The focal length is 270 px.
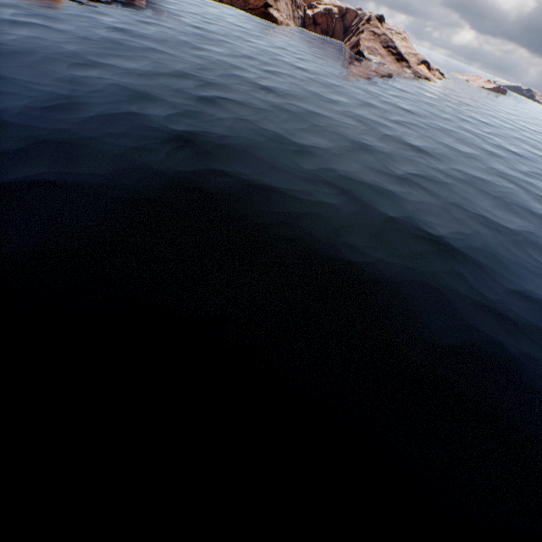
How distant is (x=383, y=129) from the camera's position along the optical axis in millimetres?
34562

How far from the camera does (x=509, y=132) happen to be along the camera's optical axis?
60.3m

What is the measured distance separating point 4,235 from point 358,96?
50.0 m

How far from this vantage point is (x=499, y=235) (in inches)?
867

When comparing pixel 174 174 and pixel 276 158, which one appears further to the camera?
pixel 276 158

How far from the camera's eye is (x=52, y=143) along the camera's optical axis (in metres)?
14.8

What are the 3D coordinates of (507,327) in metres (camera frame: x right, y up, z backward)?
(12.54, -2.98, -14.36)

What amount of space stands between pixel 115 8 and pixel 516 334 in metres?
62.5

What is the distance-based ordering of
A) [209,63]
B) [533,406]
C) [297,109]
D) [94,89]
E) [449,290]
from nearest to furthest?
[533,406], [449,290], [94,89], [297,109], [209,63]

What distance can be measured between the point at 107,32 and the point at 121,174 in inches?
1196

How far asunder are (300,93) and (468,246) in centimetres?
2900

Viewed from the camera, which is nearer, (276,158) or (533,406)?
(533,406)

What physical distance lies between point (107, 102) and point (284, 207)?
15539 millimetres

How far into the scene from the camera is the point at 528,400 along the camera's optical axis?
11.5 metres

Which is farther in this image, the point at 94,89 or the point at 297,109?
the point at 297,109

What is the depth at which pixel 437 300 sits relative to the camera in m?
14.4

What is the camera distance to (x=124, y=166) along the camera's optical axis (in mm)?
15109

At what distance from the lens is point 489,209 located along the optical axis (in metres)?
25.3

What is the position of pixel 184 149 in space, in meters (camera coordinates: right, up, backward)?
(-5.78, 8.09, -18.05)

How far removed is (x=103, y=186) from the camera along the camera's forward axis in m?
13.5

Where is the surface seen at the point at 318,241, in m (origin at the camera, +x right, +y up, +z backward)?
(2.61, 1.62, -15.04)

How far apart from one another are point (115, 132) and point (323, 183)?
14.2m

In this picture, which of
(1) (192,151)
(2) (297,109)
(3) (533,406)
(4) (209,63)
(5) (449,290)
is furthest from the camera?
(4) (209,63)
